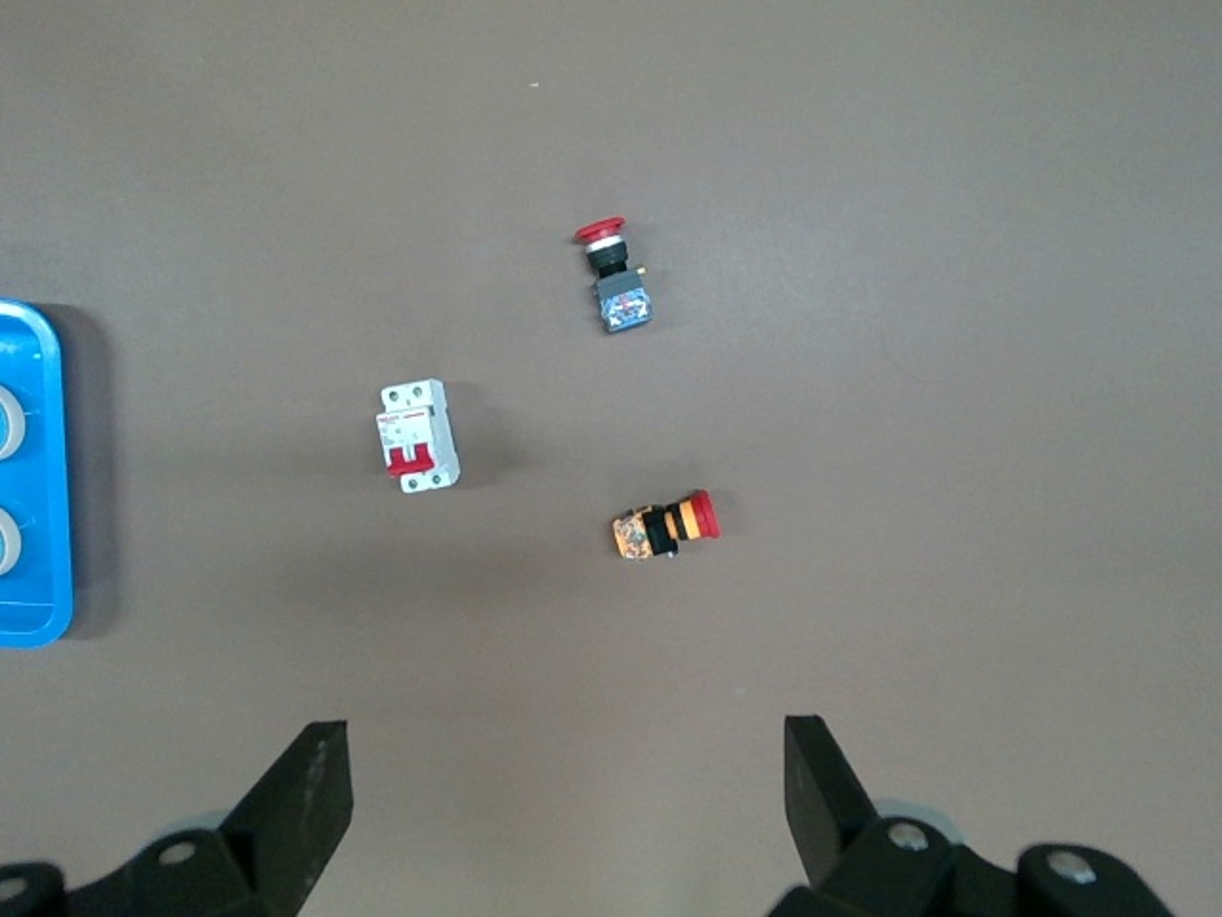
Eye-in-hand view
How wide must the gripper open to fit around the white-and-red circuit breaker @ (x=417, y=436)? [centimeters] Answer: 5.3 centimeters
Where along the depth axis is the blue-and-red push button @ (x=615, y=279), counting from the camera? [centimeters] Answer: 52.7 centimeters
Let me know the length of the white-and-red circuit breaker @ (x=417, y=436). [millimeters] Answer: 76 millimeters
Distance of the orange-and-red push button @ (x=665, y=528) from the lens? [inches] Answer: 21.9 inches
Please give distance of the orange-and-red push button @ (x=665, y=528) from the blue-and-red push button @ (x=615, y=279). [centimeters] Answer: 18.6 centimeters
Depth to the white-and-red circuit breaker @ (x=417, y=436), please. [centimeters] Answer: 50.5 centimeters
